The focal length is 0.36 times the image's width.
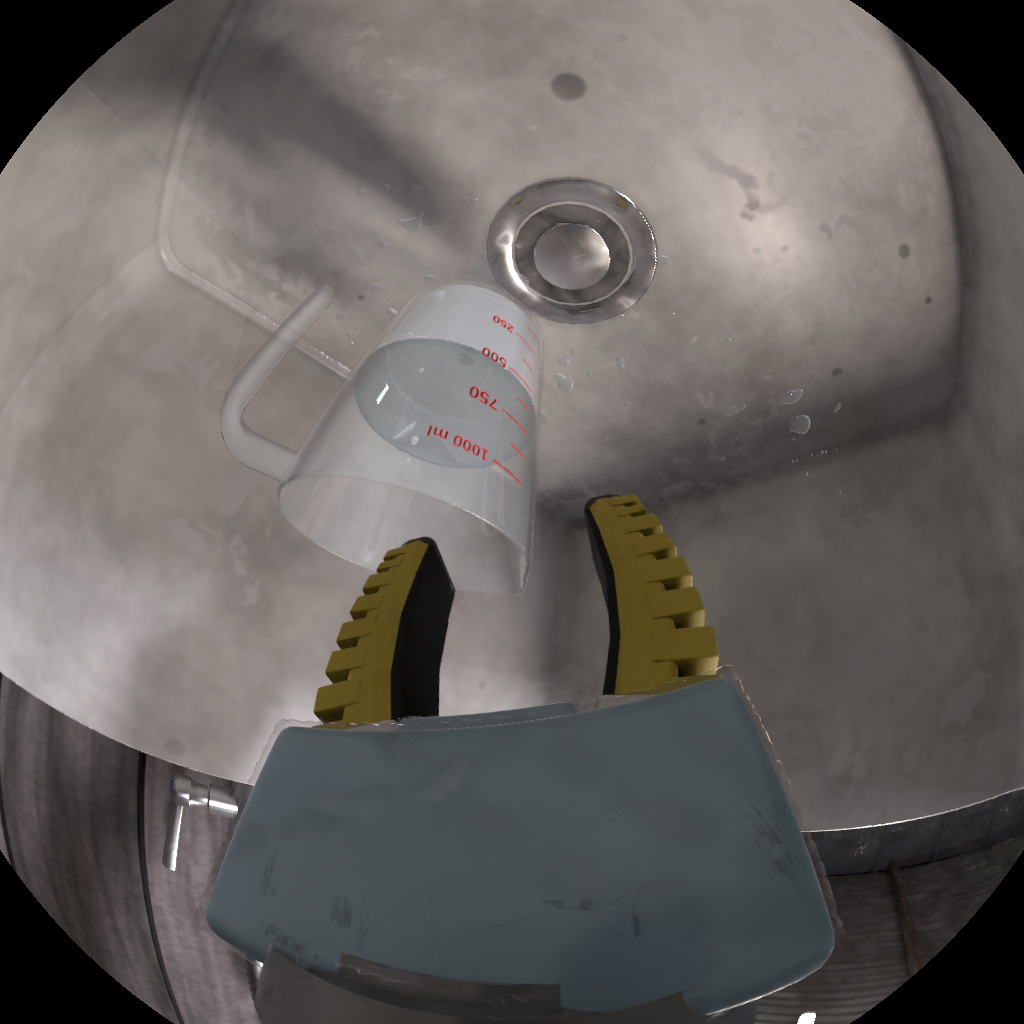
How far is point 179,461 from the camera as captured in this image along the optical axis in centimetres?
16.6

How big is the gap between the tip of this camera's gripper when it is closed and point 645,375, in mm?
164

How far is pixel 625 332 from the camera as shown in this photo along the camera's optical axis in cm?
19.9

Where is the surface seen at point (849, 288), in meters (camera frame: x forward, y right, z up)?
(0.120, 0.194, 0.129)

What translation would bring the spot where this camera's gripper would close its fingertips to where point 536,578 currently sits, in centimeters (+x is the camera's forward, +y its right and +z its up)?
(23.0, 2.3, -5.1)

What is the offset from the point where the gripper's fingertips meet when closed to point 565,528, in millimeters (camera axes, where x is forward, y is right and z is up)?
(277, 59, -2)

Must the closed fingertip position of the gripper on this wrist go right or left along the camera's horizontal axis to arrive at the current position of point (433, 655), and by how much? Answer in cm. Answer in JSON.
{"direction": "left", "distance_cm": 2.6}

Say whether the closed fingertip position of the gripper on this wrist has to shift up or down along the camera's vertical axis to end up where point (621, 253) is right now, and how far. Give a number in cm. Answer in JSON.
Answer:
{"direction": "up", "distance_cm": 15.1}

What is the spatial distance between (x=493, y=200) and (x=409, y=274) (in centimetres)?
6.9

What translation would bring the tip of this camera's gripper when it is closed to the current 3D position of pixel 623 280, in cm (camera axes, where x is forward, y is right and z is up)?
(2.9, 6.0, 14.3)

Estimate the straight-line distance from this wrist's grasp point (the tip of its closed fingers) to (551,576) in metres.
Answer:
0.255

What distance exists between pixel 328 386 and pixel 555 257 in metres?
0.190

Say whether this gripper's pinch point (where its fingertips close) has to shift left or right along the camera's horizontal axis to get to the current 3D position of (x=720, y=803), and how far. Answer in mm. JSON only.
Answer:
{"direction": "right", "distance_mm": 22}

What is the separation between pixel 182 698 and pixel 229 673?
39mm

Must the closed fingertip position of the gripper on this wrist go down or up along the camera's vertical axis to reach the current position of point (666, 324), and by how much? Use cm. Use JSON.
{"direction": "up", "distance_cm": 12.8}

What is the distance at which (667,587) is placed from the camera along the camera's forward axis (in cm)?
8.2

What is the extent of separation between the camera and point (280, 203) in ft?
0.430

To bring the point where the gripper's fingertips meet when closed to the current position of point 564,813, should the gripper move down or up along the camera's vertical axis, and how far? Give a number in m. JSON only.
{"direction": "down", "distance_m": 0.018}

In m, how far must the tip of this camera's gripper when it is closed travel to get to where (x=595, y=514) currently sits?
0.035

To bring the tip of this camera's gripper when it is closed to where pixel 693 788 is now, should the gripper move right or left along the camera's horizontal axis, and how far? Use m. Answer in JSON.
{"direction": "right", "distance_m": 0.019}
